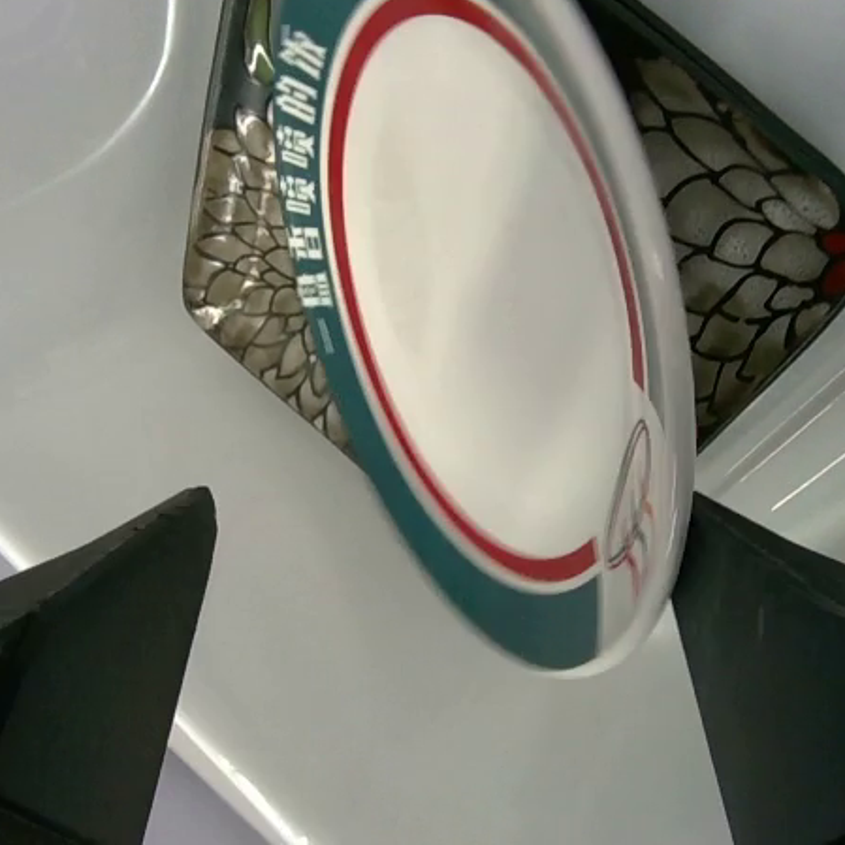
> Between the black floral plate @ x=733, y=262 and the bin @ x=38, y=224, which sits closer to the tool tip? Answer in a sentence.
Comparing distances from the fingertips to the black floral plate @ x=733, y=262 and to the bin @ x=38, y=224, the shorter one belongs to the black floral plate.
